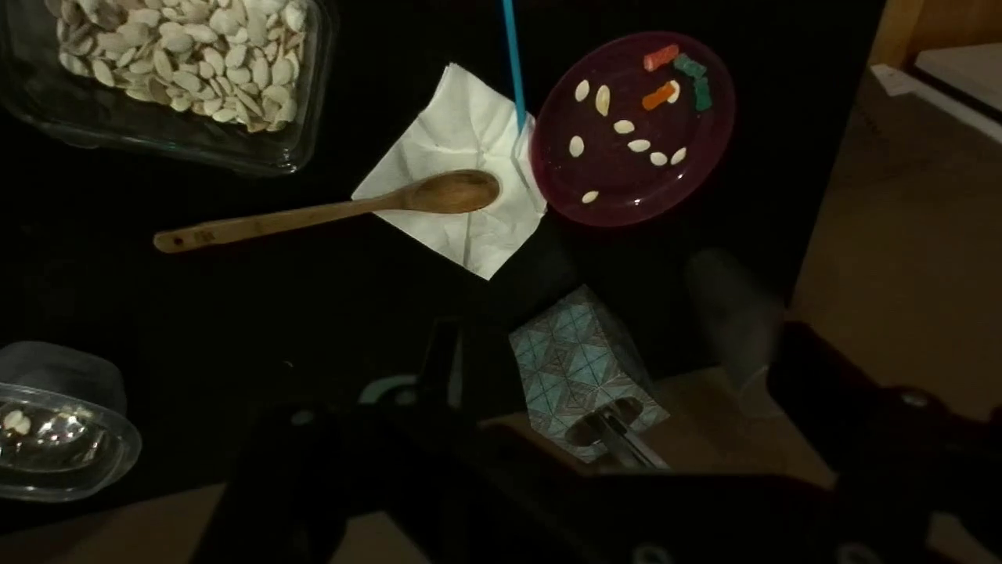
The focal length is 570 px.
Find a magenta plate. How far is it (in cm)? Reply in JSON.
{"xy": [642, 189], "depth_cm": 56.3}
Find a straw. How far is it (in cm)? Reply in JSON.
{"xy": [520, 92], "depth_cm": 47.1}
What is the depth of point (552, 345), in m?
0.624
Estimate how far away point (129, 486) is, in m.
0.724
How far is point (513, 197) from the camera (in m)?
0.542
